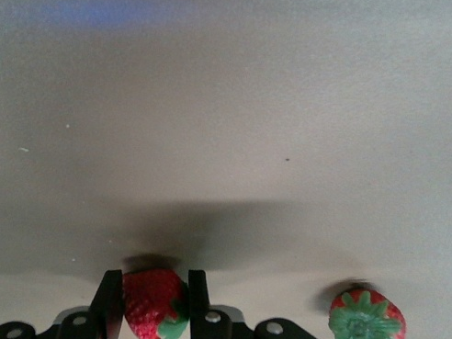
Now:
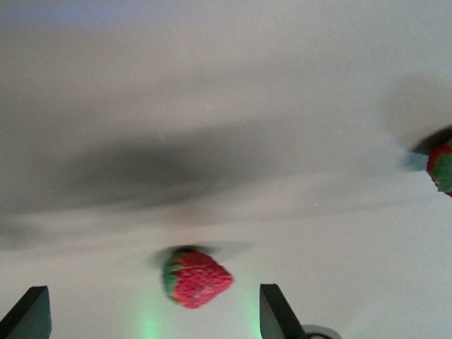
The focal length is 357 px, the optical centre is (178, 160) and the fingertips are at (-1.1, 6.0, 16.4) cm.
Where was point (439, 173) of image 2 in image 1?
[333, 325]
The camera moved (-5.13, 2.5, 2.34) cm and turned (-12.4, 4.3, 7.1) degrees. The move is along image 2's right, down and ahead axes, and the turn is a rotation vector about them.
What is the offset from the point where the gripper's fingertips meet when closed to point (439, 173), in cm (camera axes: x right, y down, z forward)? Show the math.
In image 1: (333, 325)
Lens distortion: small
Without the rotation = (333, 325) rotated by (12.4, -4.3, -7.1) degrees = (306, 219)
Disparity in x = 306 - 439 = -133 px
Pixels from centre = 306 - 178 = 128 px
Depth = (focal length * move right - pixels from centre * move ahead) / disparity = (357 * (-5.13) - 128 * 2.34) / (-133) = (-1831.41 - 299.52) / (-133) = -2130.93 / (-133) = 16.0 cm
Right of the camera ~ 11.9 cm
Down from the camera ~ 0.6 cm
Offset = (right, down, depth) - fingertips = (11.9, 0.6, 16.0) - (-1.1, 6.0, 16.4) = (13.0, -5.4, -0.4) cm
Is that point where the fingertips would close? no
